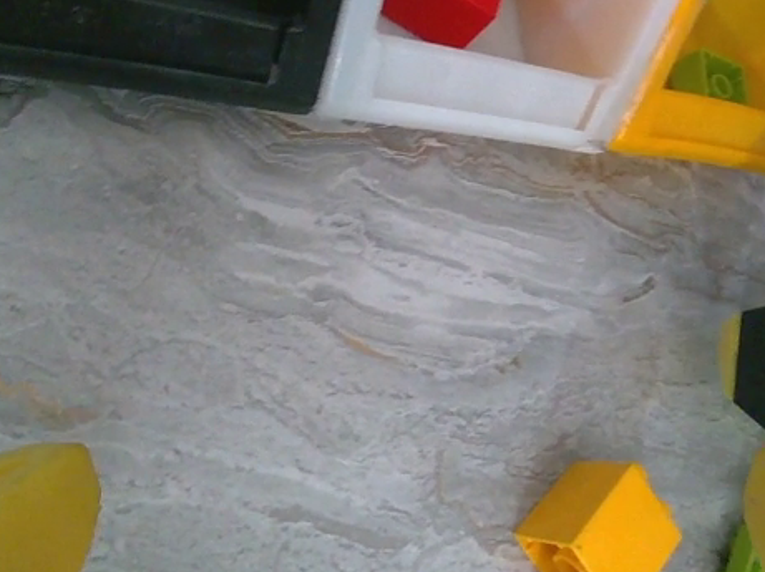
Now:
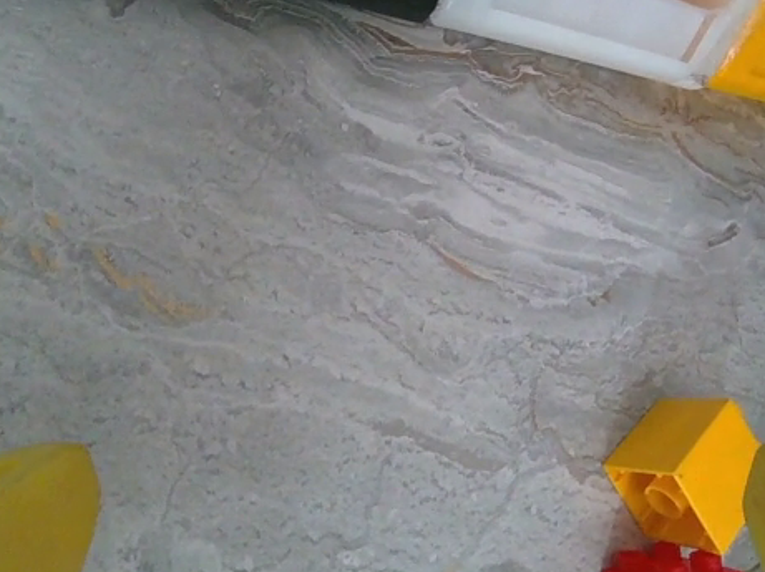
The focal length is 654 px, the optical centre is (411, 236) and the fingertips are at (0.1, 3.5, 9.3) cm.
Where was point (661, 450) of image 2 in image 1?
[565, 519]
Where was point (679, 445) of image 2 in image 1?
[581, 514]
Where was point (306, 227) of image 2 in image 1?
[199, 320]
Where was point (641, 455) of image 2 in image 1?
[547, 524]
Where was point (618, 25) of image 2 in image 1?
[506, 102]
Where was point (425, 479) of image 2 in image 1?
[324, 563]
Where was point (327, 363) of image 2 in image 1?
[221, 454]
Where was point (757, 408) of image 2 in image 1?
[678, 461]
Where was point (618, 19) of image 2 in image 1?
[505, 96]
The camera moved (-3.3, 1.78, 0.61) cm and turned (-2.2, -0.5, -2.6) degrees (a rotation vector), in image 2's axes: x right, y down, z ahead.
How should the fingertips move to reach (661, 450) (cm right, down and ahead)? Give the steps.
Match in image 1: (565, 519)
Lens distortion: small
Without the rotation = (565, 519) rotated by (2.2, 0.5, 2.6) degrees = (556, 497)
Shift in x = 556 − 661 = -105 px
Pixels from centre = 556 − 411 = 145 px
Depth = (focal length × move right − pixels from centre × move ahead) ÷ shift = (654 × (-3.3) − 145 × 0.61) ÷ (-105) = (-2158.2 − 88.45) ÷ (-105) = -2246.65 ÷ (-105) = 21.4 cm
Right of the camera ≈ 8.3 cm
Down from the camera ≈ 7.1 cm
From the fingertips = (right, down, depth) − fingertips = (8.3, 7.1, 21.4) − (0.1, 3.5, 9.3) = (8.2, 3.6, 12.1) cm
Between the fingers? no
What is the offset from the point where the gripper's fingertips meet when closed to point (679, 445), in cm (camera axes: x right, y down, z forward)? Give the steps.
Match in image 1: (581, 514)
Lens distortion: small
Without the rotation = (581, 514) rotated by (2.2, 0.5, 2.6) degrees = (572, 493)
Shift in x = 572 − 679 = -107 px
Pixels from centre = 572 − 411 = 161 px
Depth = (focal length × move right − pixels from centre × move ahead) ÷ shift = (654 × (-3.3) − 161 × 0.61) ÷ (-107) = (-2158.2 − 98.21) ÷ (-107) = -2256.41 ÷ (-107) = 21.1 cm
Right of the camera = (x − centre x) × depth ÷ focal length = (679 − 411) × 21.1 ÷ 654 = 8.6 cm
Down from the camera = (y − centre y) × depth ÷ focal length = (445 − 236) × 21.1 ÷ 654 = 6.7 cm
From the fingertips = (right, down, depth) − fingertips = (8.6, 6.7, 21.1) − (0.1, 3.5, 9.3) = (8.5, 3.2, 11.8) cm
Between the fingers? no
